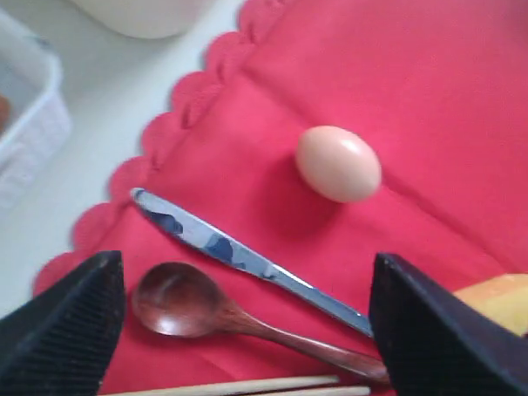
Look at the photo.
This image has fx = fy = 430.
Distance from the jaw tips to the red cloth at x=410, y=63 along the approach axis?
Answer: 21.8 cm.
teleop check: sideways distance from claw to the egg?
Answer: Right: 5.1 cm.
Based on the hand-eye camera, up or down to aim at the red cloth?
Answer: Up.
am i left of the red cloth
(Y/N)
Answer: Y.
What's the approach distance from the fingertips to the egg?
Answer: 13.5 cm.
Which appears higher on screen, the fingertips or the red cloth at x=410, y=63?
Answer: The red cloth at x=410, y=63.
